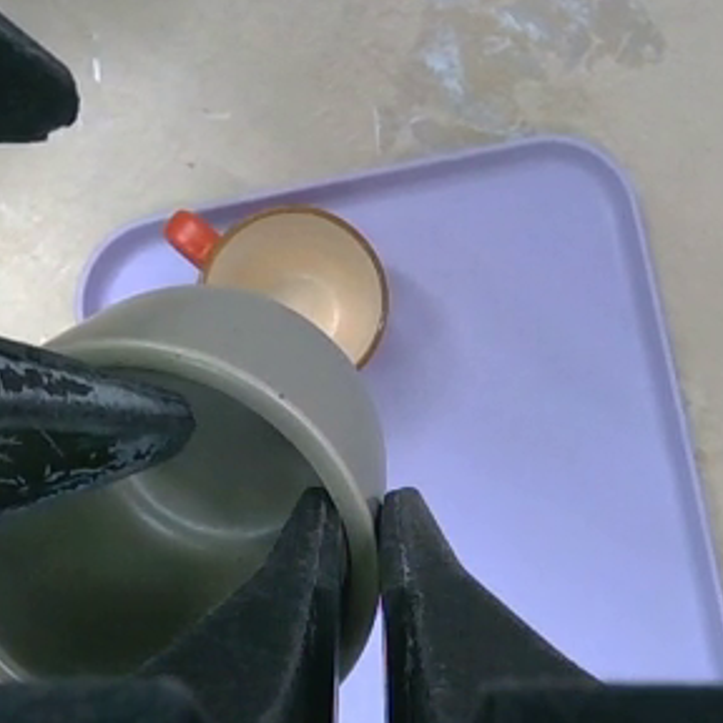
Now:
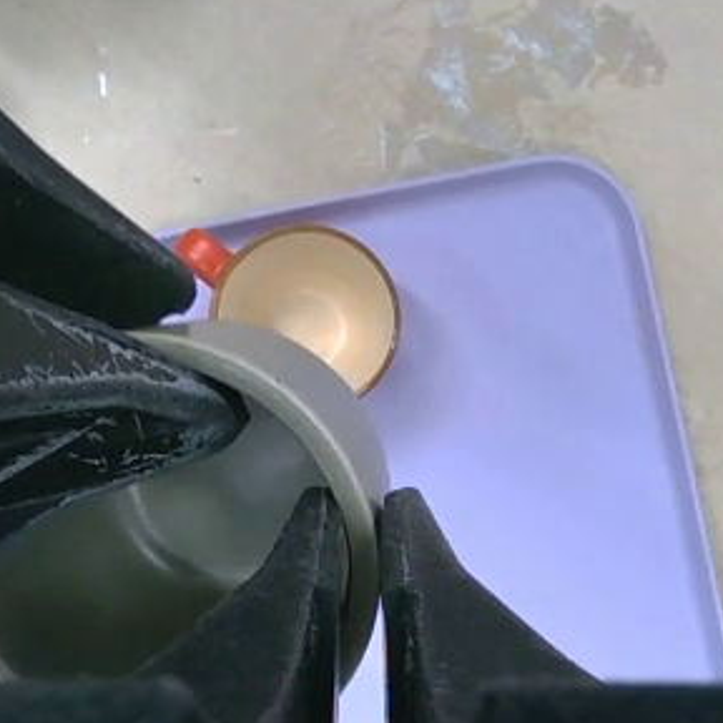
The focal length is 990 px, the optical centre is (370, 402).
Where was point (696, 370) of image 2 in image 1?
[697, 354]
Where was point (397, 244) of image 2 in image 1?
[388, 227]
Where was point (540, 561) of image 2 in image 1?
[538, 547]
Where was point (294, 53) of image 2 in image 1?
[288, 37]
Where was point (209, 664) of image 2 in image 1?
on the gripper
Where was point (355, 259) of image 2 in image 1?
[343, 240]
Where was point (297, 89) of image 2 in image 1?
[290, 72]
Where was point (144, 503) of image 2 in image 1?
hidden
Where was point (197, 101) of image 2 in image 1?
[190, 86]
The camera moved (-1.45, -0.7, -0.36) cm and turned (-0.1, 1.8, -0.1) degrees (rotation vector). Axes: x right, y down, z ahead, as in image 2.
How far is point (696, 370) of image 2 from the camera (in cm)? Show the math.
In image 1: (697, 354)
Lens distortion: small
With the camera's turn undone = (697, 354) rotated by (0.1, -1.8, 0.1) degrees = (663, 353)
Shift in x = 663 - 696 = -33 px
Pixels from centre = 663 - 370 = 293 px
Depth = (focal length × move right - pixels from centre × move ahead) / shift = (990 × (-1.45) - 293 × (-0.36)) / (-33) = (-1435.5 - (-105.48)) / (-33) = -1330.02 / (-33) = 40.3 cm
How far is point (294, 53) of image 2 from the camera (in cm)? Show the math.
In image 1: (288, 37)
Lens distortion: small
With the camera's turn undone = (288, 37) rotated by (0.1, -1.8, 0.1) degrees = (257, 34)
Shift in x = 257 - 294 = -37 px
Pixels from centre = 257 - 370 = -113 px
Depth = (focal length × move right - pixels from centre × move ahead) / shift = (990 × (-1.45) - (-113) × (-0.36)) / (-37) = (-1435.5 - 40.68) / (-37) = -1476.18 / (-37) = 39.9 cm
